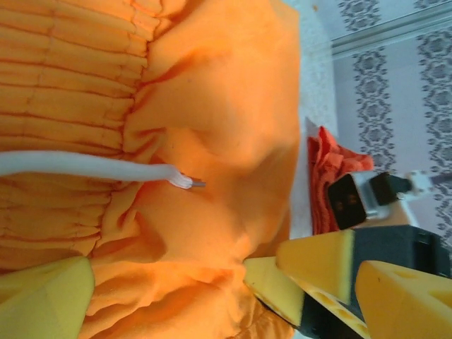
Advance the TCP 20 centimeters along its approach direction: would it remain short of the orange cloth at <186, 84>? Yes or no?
No.
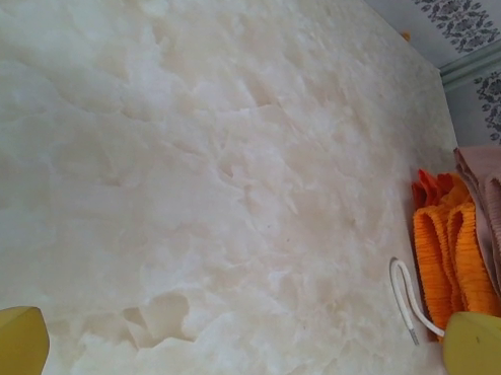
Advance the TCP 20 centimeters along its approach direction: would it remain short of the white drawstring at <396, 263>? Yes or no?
Yes.
